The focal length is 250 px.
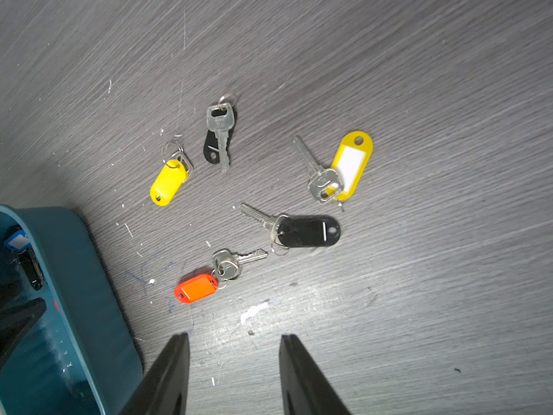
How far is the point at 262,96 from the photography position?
202 millimetres

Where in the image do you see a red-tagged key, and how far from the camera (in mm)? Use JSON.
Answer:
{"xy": [196, 288], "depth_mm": 236}

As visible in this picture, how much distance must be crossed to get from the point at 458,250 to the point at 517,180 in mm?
52

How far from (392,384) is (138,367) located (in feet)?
0.807

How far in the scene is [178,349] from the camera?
7.6cm

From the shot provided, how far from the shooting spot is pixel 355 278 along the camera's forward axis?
0.211m

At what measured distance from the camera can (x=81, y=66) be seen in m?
0.234

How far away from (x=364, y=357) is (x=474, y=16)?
23.7 centimetres

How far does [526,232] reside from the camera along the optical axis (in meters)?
0.185

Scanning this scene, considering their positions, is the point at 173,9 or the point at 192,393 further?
the point at 192,393

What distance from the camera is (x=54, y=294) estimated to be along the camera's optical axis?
19.0 centimetres

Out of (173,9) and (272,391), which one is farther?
(272,391)

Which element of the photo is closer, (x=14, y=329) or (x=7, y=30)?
(x=14, y=329)

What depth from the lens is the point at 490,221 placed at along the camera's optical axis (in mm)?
187

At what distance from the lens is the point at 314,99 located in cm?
19.5

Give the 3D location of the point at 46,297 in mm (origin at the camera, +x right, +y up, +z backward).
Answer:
(-297, -109, -282)

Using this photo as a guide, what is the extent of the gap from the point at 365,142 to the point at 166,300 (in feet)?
0.784

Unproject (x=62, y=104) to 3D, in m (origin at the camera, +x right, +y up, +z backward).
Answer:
(-0.242, 0.109, -0.247)
